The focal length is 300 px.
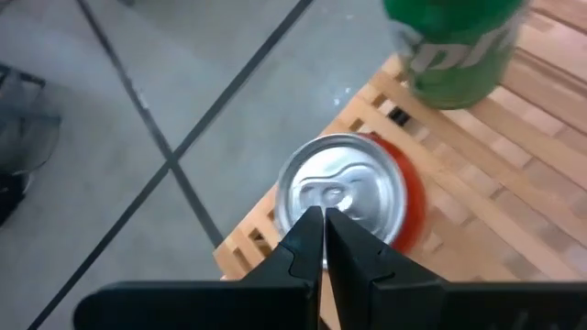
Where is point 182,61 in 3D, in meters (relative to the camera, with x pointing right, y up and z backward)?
(-0.724, 0.678, -1.893)

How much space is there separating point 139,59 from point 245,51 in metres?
0.95

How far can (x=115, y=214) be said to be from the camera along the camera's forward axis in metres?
1.94

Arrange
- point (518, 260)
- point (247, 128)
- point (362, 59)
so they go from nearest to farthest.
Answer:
point (518, 260) < point (362, 59) < point (247, 128)

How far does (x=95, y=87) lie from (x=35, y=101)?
2.889 ft

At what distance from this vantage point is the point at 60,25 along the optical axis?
2.73 m

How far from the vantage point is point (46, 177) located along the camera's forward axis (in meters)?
2.40

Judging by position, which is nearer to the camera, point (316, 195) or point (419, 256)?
point (316, 195)

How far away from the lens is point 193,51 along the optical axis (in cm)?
186.5

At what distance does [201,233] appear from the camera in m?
1.59

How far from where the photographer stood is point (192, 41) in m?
1.89

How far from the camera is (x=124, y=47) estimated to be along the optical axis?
222.0 cm

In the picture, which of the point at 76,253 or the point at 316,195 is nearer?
the point at 316,195

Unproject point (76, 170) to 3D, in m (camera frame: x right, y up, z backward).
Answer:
(-1.663, -0.017, -2.228)

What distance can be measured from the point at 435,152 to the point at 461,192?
35 mm

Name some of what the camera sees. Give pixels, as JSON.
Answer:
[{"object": "red can", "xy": [403, 202]}]

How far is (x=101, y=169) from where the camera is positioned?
6.855 feet

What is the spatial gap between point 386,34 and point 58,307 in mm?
2683
